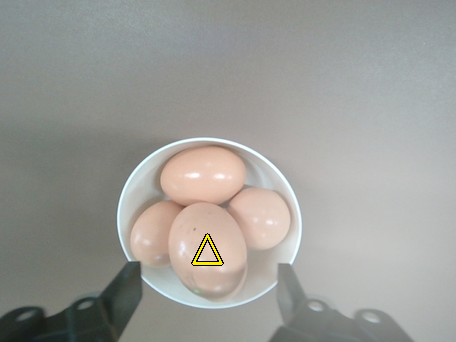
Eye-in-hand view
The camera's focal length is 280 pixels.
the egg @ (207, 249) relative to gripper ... left by 0.0 inches, up by 0.9 inches, back by 0.7 inches
